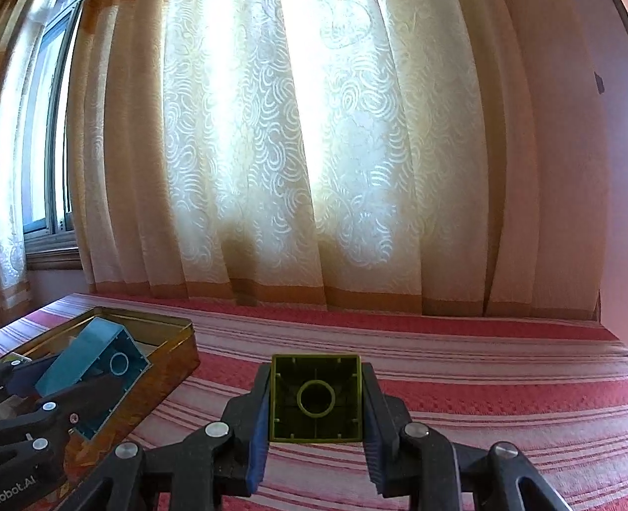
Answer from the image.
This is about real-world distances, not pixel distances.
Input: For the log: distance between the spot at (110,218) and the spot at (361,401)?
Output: approx. 24.2 inches
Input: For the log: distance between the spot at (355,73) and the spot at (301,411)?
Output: approx. 17.0 inches
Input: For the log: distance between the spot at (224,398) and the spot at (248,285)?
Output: approx. 10.7 inches
